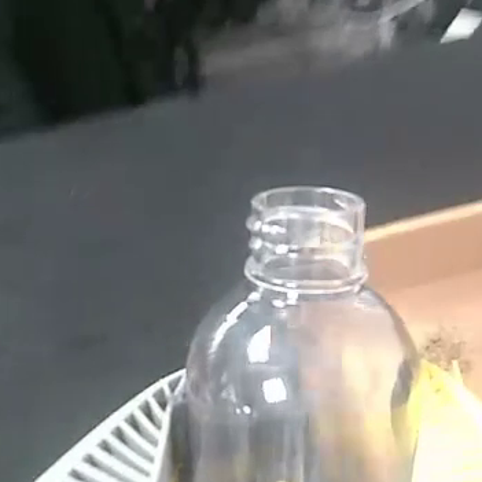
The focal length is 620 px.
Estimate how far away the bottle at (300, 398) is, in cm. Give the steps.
Actual size ≈ 3.8 cm
Endpoints: (184, 398), (407, 398)
Apparent size = 407 − 184 = 223 px
Distance from the camera = focal length × actual size / apparent size = 620 × 3.8 / 223 = 10.6 cm
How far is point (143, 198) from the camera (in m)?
0.409
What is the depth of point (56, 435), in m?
0.320
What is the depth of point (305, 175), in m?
0.407
